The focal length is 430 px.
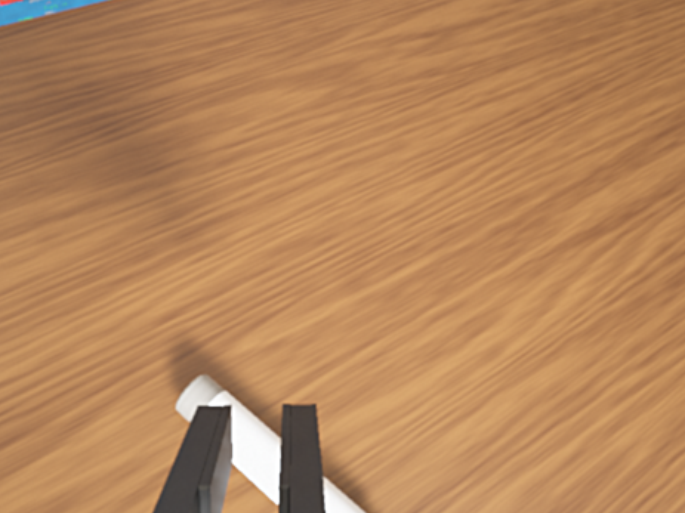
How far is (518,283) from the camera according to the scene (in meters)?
0.248

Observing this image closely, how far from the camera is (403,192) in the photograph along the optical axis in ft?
0.881

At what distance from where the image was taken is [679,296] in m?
0.257

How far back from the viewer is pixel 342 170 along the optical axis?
0.889 ft

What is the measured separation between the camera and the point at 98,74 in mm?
286

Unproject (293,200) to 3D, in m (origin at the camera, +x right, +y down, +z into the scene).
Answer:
(-0.030, -0.034, 0.255)

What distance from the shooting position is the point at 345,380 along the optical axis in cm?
20.9

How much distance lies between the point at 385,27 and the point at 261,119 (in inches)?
5.71

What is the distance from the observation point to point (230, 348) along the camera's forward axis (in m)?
0.208

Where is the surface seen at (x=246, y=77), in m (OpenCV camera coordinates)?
(-0.070, -0.129, 0.302)

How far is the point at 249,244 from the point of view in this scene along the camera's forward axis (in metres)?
0.237

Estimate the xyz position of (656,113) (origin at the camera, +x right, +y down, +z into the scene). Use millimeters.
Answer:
(227, -105, 334)

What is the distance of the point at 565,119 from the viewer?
1.048 feet
